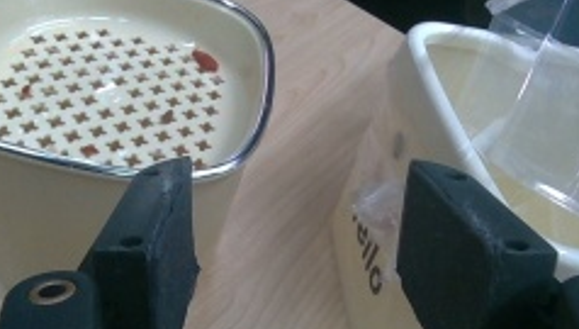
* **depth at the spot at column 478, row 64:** 30.8 cm
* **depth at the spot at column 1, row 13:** 24.4 cm
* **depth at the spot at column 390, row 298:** 26.8 cm
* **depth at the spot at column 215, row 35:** 28.4 cm
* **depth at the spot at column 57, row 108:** 23.0 cm
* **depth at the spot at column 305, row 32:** 53.6 cm
